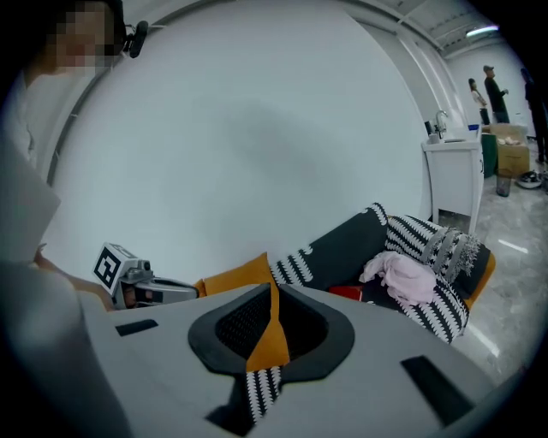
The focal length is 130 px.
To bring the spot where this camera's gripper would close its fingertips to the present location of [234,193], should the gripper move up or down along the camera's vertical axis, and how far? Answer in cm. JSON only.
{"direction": "up", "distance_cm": 18.4}

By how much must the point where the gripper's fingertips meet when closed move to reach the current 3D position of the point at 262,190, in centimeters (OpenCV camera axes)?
(-5.4, -20.0, 48.3)

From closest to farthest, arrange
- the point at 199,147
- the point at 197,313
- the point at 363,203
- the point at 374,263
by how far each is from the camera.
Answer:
the point at 197,313 → the point at 199,147 → the point at 374,263 → the point at 363,203

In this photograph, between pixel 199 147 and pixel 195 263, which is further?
pixel 195 263

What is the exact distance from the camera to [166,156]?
1.585 feet

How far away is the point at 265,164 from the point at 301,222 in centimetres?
33.7

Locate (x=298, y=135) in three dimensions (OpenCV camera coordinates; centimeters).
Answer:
(10.9, -41.4, 54.8)

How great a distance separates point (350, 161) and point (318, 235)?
1.457 feet

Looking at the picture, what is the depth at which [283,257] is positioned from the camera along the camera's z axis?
2.248ft

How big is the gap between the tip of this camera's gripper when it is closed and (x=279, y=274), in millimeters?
576

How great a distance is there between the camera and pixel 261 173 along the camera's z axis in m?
0.570

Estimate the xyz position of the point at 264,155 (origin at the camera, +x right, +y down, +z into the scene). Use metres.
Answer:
(-0.052, -0.305, 0.552)

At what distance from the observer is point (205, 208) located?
0.571 meters

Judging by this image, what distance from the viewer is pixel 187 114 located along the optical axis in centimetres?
44.6

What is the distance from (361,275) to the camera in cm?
59.2

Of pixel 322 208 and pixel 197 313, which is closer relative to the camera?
pixel 197 313

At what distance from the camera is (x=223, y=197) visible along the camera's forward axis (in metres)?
0.572

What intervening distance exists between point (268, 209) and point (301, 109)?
0.528 metres

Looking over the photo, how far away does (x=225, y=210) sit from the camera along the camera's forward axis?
1.927 ft

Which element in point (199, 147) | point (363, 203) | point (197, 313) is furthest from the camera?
point (363, 203)

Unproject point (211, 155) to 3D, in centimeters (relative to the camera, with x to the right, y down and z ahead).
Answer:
(-29.0, -30.5, 51.8)

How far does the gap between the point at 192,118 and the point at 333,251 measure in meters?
0.971

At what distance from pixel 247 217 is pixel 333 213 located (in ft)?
1.472

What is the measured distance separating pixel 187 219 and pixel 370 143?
1088 mm

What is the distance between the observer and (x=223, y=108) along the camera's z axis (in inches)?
18.37

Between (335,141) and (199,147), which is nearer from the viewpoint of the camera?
(199,147)

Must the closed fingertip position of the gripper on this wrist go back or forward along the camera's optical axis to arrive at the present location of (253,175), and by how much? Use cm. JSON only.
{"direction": "forward", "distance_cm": 46.2}
